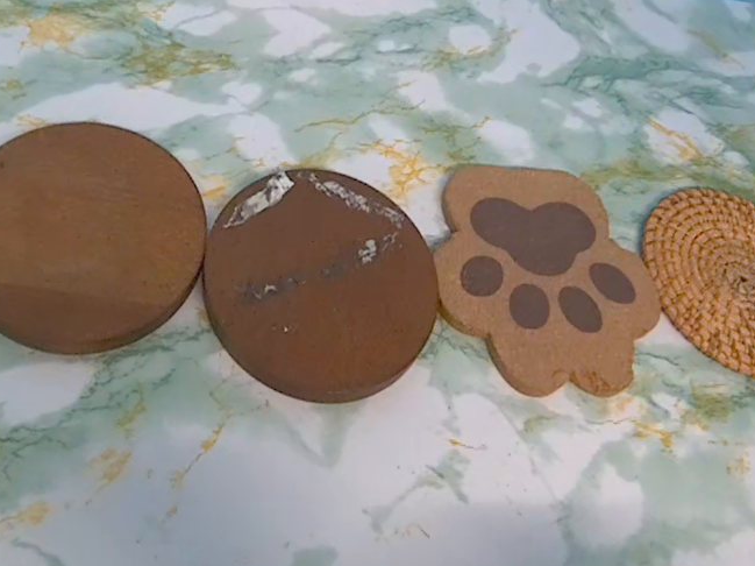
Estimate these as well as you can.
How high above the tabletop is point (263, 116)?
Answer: 0.0 cm.
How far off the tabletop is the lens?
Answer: 30.9 cm.
